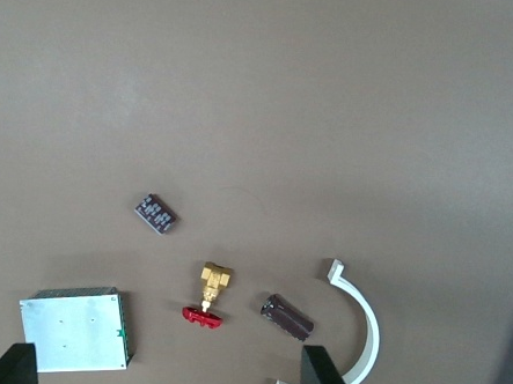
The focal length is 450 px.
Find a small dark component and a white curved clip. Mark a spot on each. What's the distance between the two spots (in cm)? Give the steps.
Small dark component: pixel (277, 310), depth: about 55.0 cm
White curved clip: pixel (361, 368), depth: about 55.0 cm
Difference across the image: about 12.7 cm
Depth difference = 55.0 - 55.0 = 0.0 cm
Total distance = sqrt(difference across the image^2 + depth difference^2) = sqrt(12.7^2 + 0.0^2) = 12.7 cm
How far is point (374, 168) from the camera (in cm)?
54.0
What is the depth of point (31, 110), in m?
0.575
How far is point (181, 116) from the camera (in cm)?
55.7
